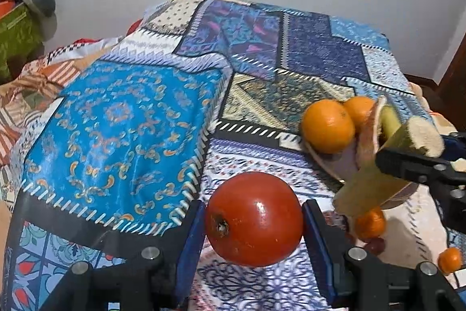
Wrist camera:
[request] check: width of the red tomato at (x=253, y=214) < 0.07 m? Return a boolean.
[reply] True
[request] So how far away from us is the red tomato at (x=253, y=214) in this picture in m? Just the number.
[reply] 0.099
